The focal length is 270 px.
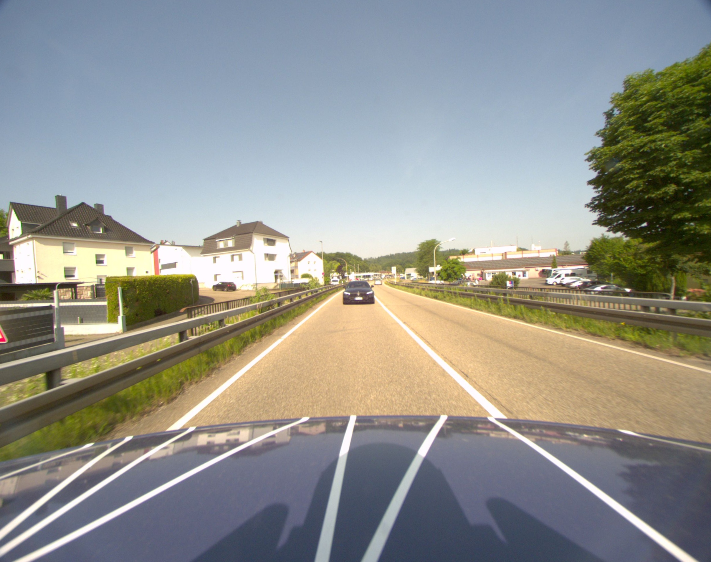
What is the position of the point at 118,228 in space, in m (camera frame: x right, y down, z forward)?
(-30.67, -6.82, 34.48)

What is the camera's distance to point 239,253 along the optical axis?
46.6 meters

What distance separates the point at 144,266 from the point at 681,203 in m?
48.7

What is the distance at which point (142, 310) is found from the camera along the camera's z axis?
1854 centimetres

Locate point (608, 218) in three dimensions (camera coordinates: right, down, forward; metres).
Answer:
(12.57, -3.10, 13.45)

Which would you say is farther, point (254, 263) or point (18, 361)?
point (254, 263)

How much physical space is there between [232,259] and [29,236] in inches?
919

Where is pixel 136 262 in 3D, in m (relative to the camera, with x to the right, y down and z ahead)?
(-28.77, -2.45, 34.97)

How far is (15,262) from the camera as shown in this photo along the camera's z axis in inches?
1200

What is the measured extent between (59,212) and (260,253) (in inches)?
958

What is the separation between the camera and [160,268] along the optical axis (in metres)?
69.6

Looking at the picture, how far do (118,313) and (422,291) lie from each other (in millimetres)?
22458

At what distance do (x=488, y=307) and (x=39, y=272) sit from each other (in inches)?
1639

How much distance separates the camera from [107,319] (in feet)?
55.7

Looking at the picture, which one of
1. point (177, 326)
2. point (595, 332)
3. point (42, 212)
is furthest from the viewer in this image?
point (42, 212)

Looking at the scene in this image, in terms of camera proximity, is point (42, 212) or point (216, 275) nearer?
point (42, 212)

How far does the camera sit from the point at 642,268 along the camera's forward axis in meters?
29.9

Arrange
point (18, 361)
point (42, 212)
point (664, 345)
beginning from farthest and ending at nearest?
point (42, 212), point (18, 361), point (664, 345)

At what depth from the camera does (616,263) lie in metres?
31.7

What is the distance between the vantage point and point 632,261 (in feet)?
100

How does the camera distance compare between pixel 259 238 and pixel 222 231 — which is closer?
pixel 259 238

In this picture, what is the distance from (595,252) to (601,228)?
3971 cm

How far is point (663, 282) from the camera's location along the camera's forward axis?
90.4 ft
